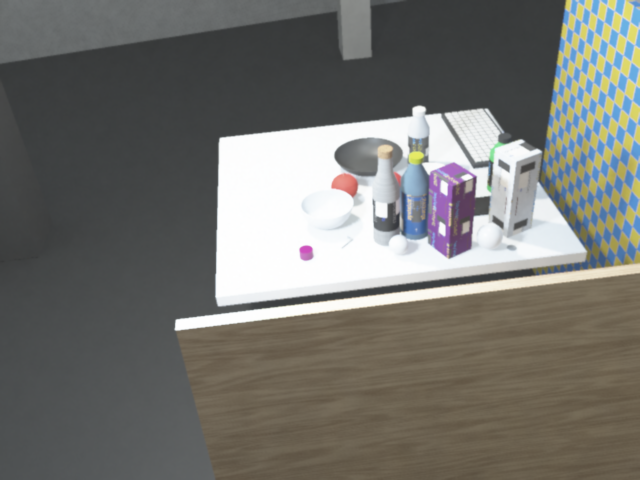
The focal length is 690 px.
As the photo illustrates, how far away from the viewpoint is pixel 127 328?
229.4 cm

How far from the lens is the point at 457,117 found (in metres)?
1.970

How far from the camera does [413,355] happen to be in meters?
1.059

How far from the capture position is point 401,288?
2362mm

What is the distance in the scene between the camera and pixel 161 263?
2.568m

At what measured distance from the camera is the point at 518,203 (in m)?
1.483

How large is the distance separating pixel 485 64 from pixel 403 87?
20.98 inches

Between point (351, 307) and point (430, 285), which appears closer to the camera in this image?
point (351, 307)

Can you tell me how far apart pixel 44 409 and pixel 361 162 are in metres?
1.183

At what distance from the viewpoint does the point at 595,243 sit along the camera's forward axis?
1880 mm

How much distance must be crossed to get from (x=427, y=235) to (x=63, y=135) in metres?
2.522

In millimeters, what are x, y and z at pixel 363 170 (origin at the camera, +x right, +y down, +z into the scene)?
(113, -181, 1795)

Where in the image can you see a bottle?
(419, 134)

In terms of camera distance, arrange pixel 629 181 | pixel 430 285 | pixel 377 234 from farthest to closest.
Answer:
pixel 430 285 > pixel 629 181 > pixel 377 234

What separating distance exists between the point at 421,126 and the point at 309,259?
0.469m

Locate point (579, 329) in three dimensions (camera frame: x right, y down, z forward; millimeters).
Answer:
(401, 138, 1064)

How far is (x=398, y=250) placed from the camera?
1.482 meters

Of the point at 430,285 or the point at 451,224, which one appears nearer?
the point at 451,224

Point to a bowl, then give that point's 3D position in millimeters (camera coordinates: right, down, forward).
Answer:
[364, 155], at (120, -227, 1852)
